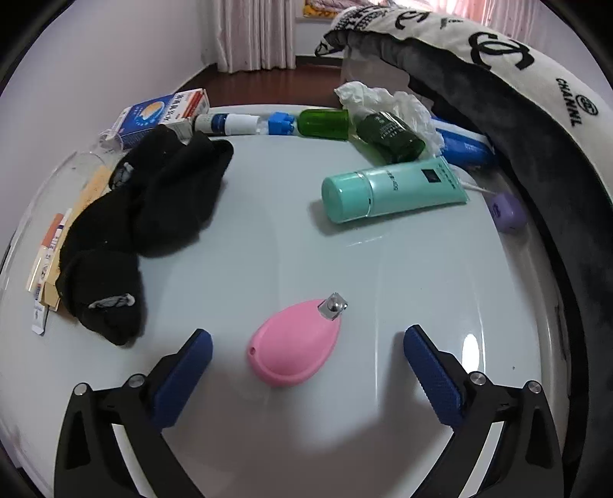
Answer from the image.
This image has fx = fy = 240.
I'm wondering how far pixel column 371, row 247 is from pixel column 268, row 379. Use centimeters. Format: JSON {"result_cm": 8.9}
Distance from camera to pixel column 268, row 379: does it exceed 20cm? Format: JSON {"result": false}
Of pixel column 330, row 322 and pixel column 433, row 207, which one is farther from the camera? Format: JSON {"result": "pixel column 433, row 207"}
